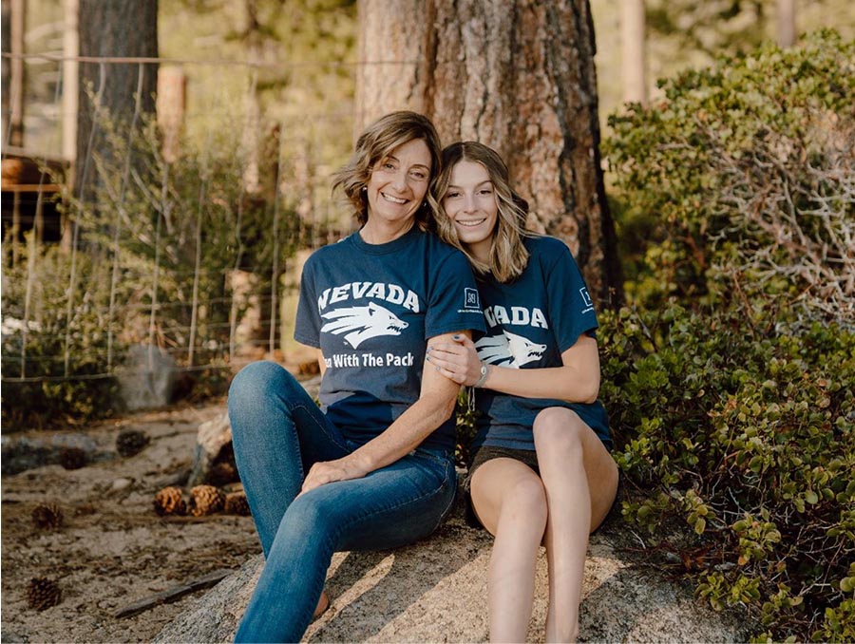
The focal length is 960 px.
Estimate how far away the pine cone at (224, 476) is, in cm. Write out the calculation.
Opposite edges: (204, 477), (239, 477)
Physical size: about 15.7 cm
Apparent size = 239 - 204 = 35 px
Depth = focal length * physical size / apparent size = 960 * 15.7 / 35 = 430.6 cm
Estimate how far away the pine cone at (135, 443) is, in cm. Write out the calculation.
Opposite edges: (115, 441), (150, 441)
Physical size: about 18.6 cm
Apparent size = 150 - 115 = 35 px
Depth = focal length * physical size / apparent size = 960 * 18.6 / 35 = 510.2 cm
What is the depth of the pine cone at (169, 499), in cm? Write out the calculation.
Opposite edges: (152, 501), (186, 501)
Physical size: about 14.6 cm
Apparent size = 186 - 152 = 34 px
Depth = focal length * physical size / apparent size = 960 * 14.6 / 34 = 412.2 cm
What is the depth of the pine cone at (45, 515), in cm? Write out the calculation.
Opposite edges: (31, 516), (64, 516)
Physical size: about 13.9 cm
Apparent size = 64 - 31 = 33 px
Depth = focal length * physical size / apparent size = 960 * 13.9 / 33 = 404.4 cm
